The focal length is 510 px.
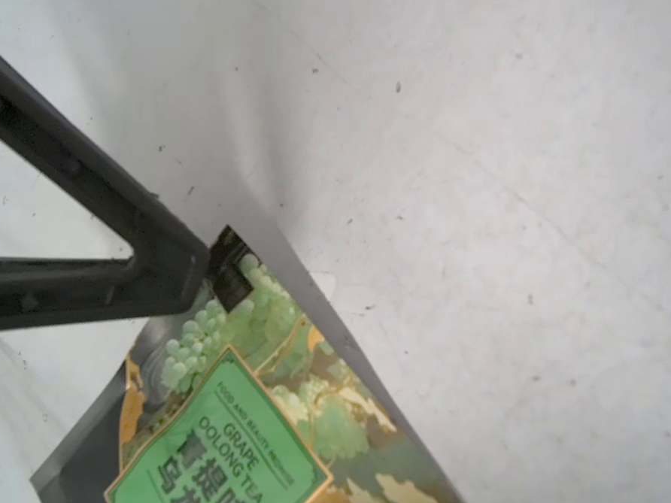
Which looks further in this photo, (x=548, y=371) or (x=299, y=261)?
(x=299, y=261)

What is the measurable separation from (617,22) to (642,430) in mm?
70

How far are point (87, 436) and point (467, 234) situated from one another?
12.2cm

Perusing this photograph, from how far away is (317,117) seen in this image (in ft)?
0.424

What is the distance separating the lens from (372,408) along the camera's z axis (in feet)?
0.341

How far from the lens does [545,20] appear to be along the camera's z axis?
0.351 feet

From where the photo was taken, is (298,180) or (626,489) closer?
(626,489)

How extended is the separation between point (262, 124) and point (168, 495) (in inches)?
3.69

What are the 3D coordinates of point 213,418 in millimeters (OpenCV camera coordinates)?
(-31, 39, 125)

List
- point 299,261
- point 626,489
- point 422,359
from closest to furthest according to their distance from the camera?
point 626,489 → point 422,359 → point 299,261

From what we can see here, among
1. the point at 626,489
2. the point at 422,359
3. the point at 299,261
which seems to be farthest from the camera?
the point at 299,261

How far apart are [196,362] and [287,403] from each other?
0.032 metres

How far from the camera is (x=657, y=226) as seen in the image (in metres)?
0.086

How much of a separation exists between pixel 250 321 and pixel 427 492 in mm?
57

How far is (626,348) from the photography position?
8.4 cm

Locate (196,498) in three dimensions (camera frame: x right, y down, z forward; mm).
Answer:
(-34, 57, 121)

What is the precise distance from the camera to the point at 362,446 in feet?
0.337

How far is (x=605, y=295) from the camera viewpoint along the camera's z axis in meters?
0.087

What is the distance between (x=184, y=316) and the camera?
138 millimetres

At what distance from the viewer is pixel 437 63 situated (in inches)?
4.57

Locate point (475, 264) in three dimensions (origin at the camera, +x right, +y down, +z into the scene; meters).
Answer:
(0.028, 0.003, 0.100)

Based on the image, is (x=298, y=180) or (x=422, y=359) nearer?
(x=422, y=359)

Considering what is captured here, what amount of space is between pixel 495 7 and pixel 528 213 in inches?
1.80
